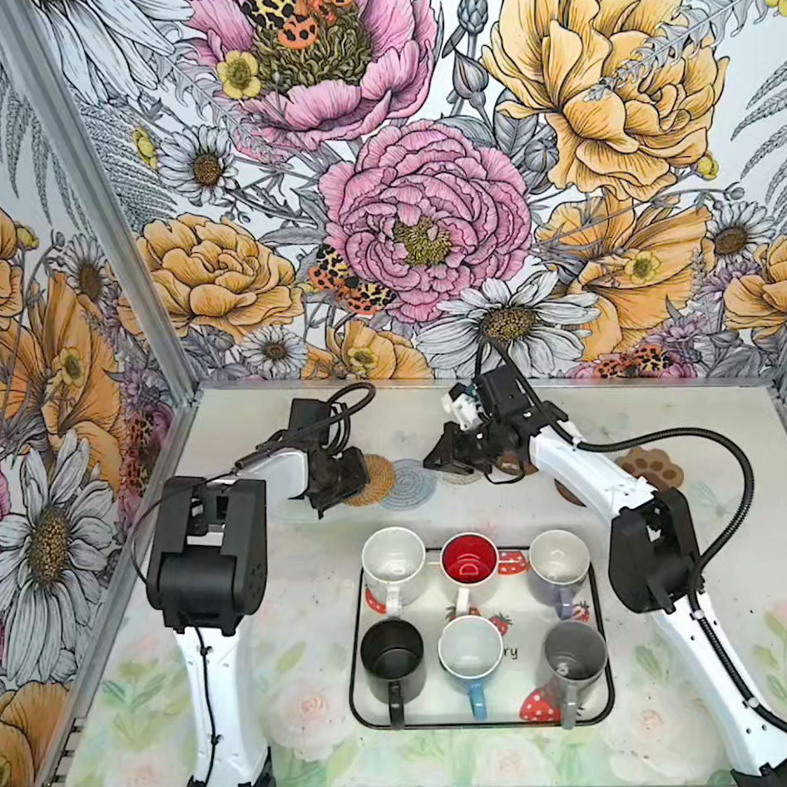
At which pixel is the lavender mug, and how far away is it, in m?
(558, 563), 0.966 m
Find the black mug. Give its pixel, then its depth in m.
(392, 655), 0.875 m
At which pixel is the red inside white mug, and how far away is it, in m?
(469, 561), 0.965 m
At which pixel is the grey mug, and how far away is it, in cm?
(574, 655), 86.0 cm
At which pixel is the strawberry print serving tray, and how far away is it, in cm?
(508, 659), 89.2 cm
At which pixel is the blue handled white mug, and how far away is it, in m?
(470, 648), 0.859 m
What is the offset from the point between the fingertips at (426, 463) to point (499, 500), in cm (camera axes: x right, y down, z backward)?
12.3, 6.3, -1.6
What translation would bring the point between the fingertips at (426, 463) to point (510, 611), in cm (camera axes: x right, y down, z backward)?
13.1, 21.3, 12.3
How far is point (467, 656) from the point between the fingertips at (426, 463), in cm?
32.7
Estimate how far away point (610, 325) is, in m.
1.19
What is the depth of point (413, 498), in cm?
106.9
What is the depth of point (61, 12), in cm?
80.2
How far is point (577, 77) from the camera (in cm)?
87.3
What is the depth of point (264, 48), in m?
0.84
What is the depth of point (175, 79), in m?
0.86
